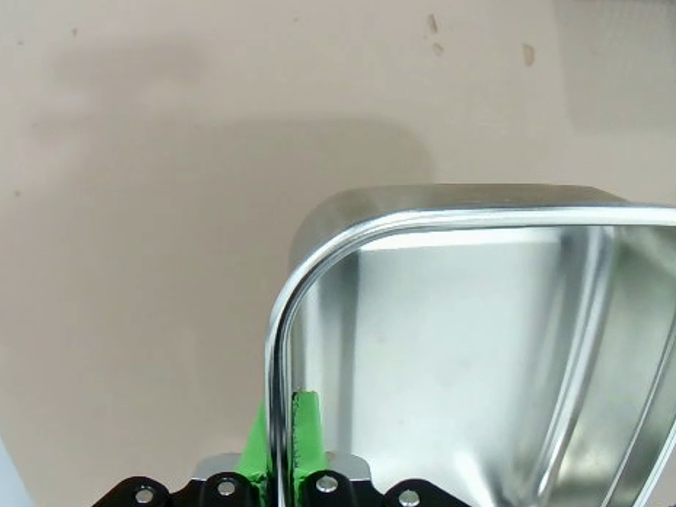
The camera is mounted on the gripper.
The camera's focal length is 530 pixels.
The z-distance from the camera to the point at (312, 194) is 0.280 meters.
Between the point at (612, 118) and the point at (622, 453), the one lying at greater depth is the point at (612, 118).
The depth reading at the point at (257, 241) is 0.285 meters.
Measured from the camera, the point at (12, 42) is 0.236 meters away.
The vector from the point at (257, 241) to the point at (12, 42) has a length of 0.180 meters.
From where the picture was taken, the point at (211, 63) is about 0.255 meters away.
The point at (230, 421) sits 0.316 meters from the camera.
